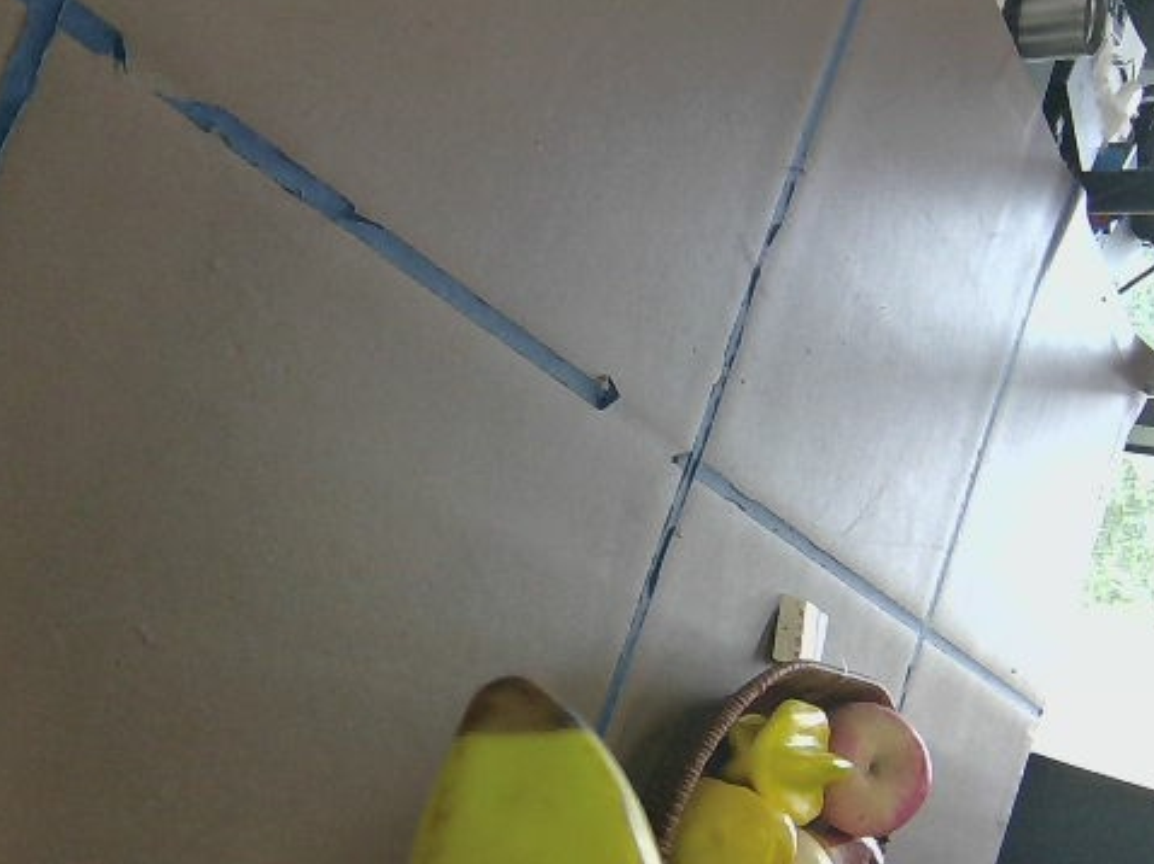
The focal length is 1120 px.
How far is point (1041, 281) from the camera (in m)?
0.936
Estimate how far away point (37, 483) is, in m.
0.343
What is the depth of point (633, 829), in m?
0.142
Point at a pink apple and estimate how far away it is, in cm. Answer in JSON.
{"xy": [877, 797], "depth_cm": 69.5}
